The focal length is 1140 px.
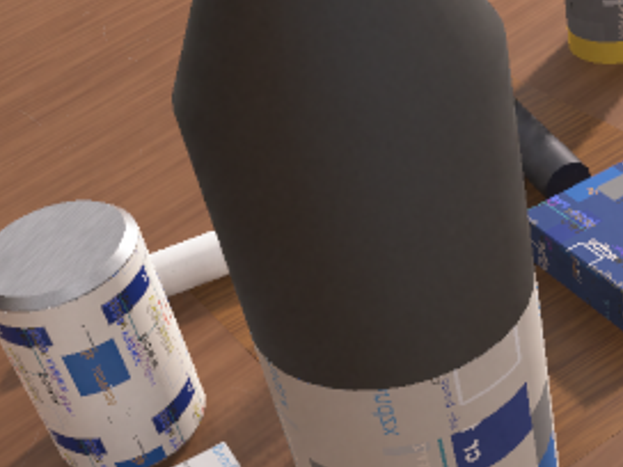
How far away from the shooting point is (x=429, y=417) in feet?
1.043

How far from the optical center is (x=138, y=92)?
837 mm

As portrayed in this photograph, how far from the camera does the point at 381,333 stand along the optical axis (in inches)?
11.77

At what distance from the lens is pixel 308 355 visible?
1.023ft

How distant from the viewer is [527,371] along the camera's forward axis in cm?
33.4

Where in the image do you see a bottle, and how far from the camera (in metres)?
(379, 241), 0.282 metres

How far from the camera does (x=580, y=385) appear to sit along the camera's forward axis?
0.508 meters
